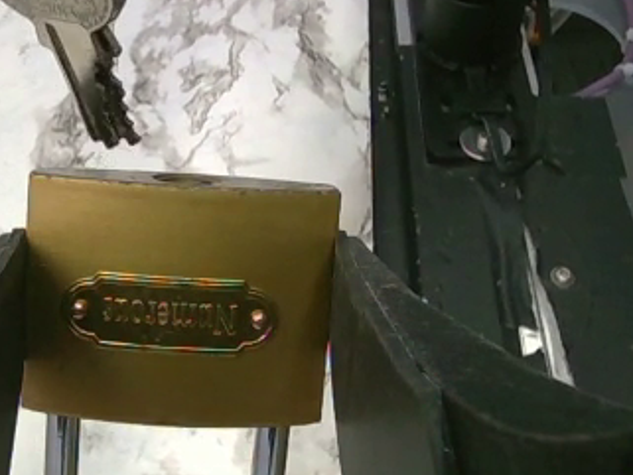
How far off is the spot at pixel (277, 339) from the spot at pixel (44, 239), in inches? Answer: 1.8
Is the spot at pixel (131, 182) further back in the scene than the spot at pixel (509, 338)? Answer: No
please estimate depth for the spot at pixel (44, 239)
Give it in inches. Answer: 5.2
Looking from the camera, how much further away is the spot at pixel (326, 85) than the spot at pixel (324, 249), in inches? Answer: 15.2
Find the distance between the spot at pixel (277, 339) and the camera. Give it in inches. Answer: 5.5
